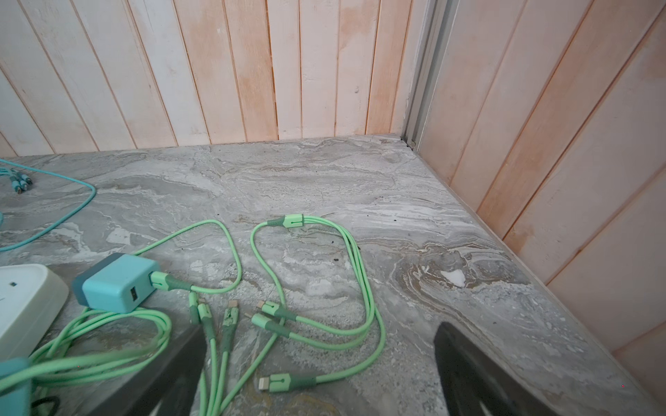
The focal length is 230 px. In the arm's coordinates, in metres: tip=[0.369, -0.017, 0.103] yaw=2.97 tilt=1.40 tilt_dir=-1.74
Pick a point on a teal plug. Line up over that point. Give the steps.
Teal plug: pixel (118, 283)
Where the gripper would land: (316, 410)
Offset right in the picture ≈ -0.155 m
Offset up in the picture ≈ 0.068 m
Picture right, in the arm's axes = (cos(yaw), sin(yaw)) = (cos(2.97), sin(2.97)) = (-0.985, 0.171)
Picture up, in the arm's axes = (-sin(yaw), cos(yaw)) = (-0.171, -0.985)
Move = offset right × picture right + offset up × picture up = -0.155 × (-0.985, 0.171) + 0.068 × (-0.171, -0.985) = (0.141, -0.093) m
New position = tip + move = (0.369, -0.017) + (0.141, -0.093) = (0.510, -0.110) m
Distance to move = √(0.141² + (-0.093)²) = 0.169 m
Lined up before moving (within 0.02 m)? 0.169 ≥ 0.02, so no
